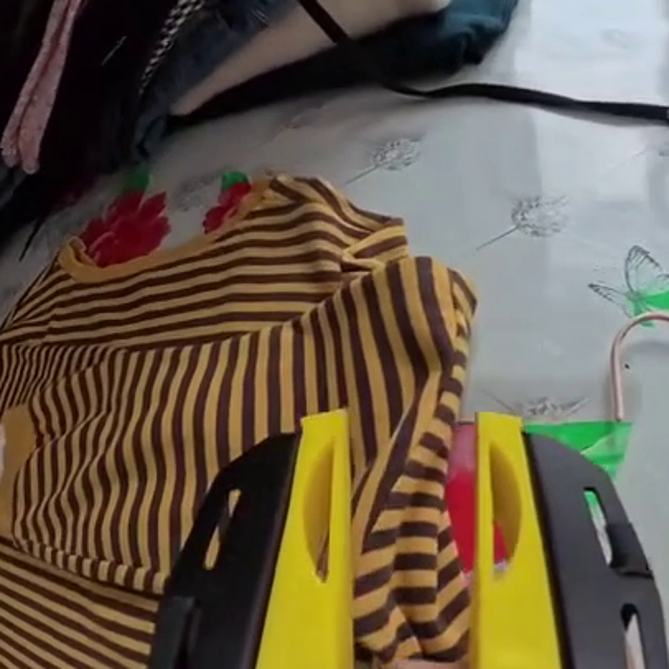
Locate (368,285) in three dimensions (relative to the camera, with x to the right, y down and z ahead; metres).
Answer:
(0.018, -0.027, 0.255)

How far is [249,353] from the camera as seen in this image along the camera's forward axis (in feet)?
0.908

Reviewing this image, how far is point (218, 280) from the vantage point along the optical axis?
0.331 m

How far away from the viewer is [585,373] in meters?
0.210

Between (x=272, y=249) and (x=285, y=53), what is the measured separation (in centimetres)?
20.1

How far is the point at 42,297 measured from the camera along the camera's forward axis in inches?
17.17

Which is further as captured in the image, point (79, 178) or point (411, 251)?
point (79, 178)

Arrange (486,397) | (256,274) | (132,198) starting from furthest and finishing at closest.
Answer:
(132,198)
(256,274)
(486,397)

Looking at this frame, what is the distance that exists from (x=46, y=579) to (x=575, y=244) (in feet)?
1.399

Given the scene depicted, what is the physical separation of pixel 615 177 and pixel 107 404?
370 millimetres

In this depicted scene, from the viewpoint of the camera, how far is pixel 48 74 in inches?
12.83

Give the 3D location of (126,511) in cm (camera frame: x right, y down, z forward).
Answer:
(-13.2, 10.4, 25.8)

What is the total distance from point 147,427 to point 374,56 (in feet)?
1.093

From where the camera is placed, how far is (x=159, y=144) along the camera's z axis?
47.8cm

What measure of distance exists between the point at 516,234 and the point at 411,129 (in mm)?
134

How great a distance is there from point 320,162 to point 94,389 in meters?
0.240

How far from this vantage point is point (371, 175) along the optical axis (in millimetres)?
331

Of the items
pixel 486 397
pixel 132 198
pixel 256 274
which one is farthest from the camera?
pixel 132 198

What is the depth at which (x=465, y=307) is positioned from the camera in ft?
0.787

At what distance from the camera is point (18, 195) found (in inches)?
20.07

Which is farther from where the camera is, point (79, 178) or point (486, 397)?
point (79, 178)

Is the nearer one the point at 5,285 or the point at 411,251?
the point at 411,251

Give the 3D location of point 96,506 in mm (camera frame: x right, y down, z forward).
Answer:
(-159, 105, 268)
